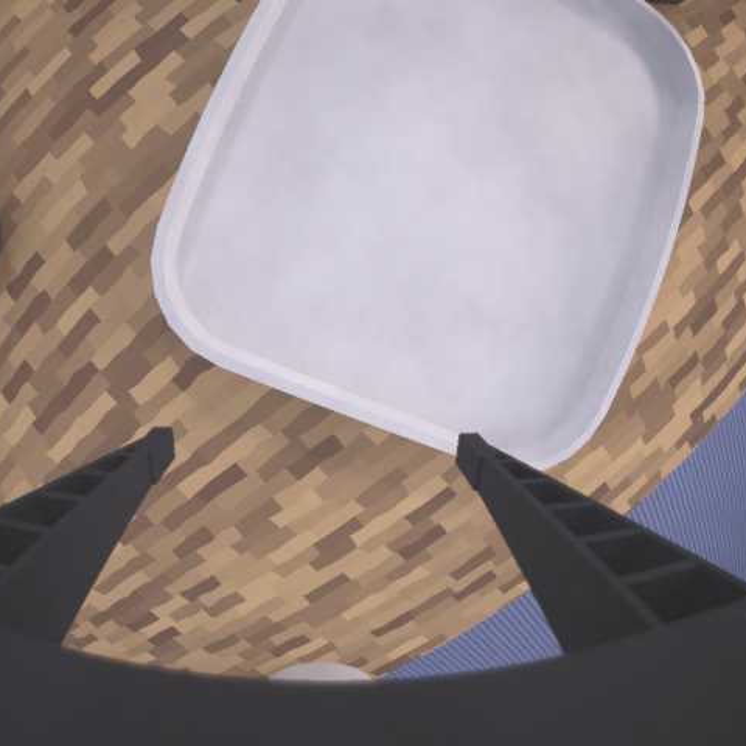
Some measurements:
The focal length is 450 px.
Side offset from my fingertips to the tray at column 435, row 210?

Right by 6 centimetres.

Tool frame: the tray's up/down offset from the tool axis?

Up by 9 centimetres.

Could you tell me how far to the left or right the spot at column 491, row 235 is from the fingers?

Right by 9 centimetres.

